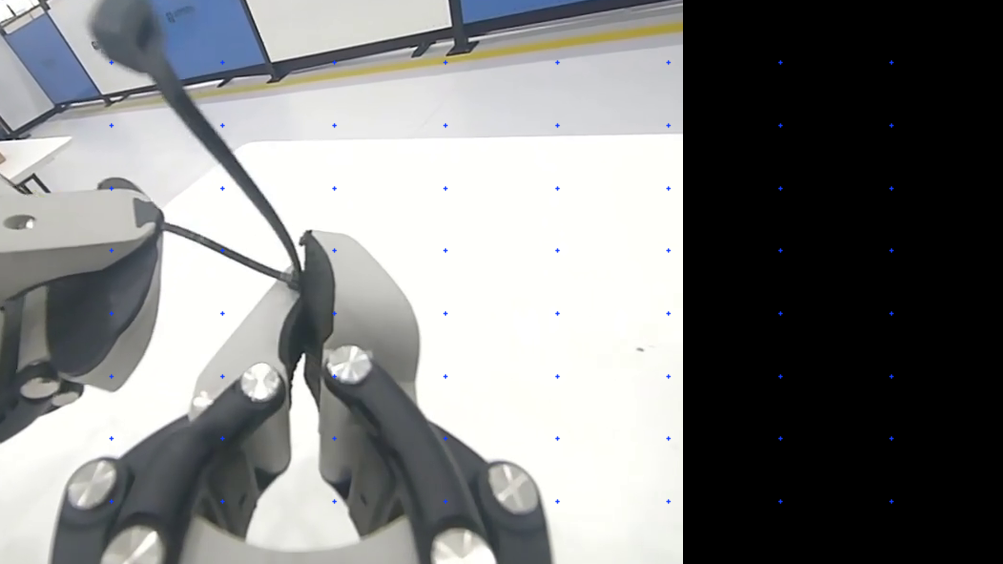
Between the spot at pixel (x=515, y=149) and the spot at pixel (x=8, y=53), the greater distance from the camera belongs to the spot at pixel (x=8, y=53).
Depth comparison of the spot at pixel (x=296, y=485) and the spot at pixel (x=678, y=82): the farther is the spot at pixel (x=678, y=82).
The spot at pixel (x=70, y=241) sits 3.8 inches from the camera.
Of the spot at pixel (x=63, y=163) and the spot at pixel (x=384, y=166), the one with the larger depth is the spot at pixel (x=63, y=163).
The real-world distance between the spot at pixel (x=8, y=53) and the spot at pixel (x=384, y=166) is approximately 222.0 inches.
